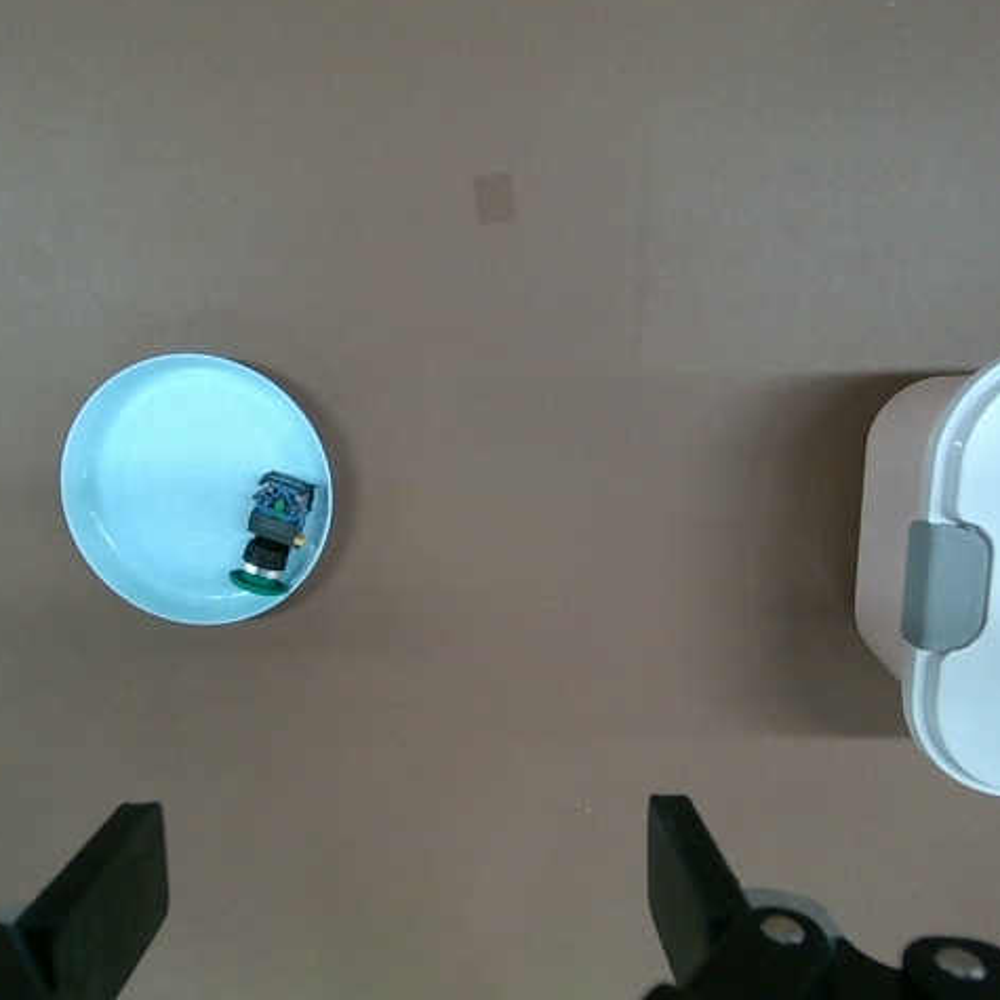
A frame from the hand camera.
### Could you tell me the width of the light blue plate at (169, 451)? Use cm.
18.5

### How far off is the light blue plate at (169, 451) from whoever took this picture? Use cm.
55.8

